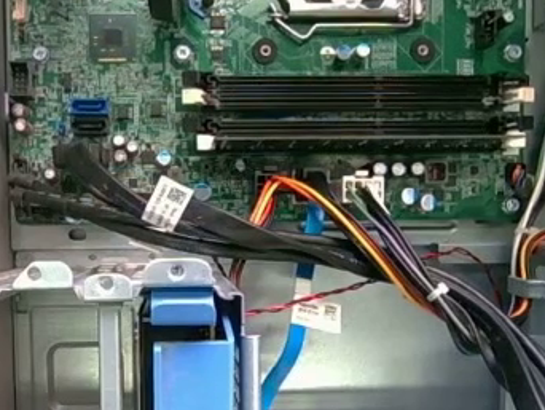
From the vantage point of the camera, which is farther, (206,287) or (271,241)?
(271,241)

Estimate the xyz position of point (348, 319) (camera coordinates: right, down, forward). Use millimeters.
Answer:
(38, 59, 325)

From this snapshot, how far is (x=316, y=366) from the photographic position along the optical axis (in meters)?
0.322

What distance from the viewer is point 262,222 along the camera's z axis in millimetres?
259

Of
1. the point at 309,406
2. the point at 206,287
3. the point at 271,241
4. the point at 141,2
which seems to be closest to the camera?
the point at 206,287

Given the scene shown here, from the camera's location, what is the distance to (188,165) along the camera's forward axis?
0.296 m

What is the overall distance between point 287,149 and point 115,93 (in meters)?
0.083

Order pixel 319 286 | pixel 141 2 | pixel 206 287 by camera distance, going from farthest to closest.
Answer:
pixel 141 2
pixel 319 286
pixel 206 287

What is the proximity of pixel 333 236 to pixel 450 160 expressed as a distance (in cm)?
8.5

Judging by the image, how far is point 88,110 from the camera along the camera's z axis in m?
0.285

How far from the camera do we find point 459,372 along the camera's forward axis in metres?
0.334

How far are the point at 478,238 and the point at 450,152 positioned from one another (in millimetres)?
47

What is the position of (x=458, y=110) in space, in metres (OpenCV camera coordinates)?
(0.084, -0.042, 0.311)

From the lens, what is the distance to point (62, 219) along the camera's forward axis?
0.285 metres

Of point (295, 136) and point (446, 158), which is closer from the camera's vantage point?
point (295, 136)

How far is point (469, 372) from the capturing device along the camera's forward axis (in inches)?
13.17

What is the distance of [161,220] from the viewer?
0.750ft

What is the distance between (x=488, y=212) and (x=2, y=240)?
22.9 centimetres

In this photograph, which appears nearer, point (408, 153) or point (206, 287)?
point (206, 287)

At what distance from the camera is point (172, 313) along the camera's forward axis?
0.493 ft

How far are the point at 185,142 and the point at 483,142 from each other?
0.137 meters

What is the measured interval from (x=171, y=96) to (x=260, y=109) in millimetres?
42

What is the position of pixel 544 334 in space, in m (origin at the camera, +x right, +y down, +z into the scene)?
(0.116, 0.056, 0.285)
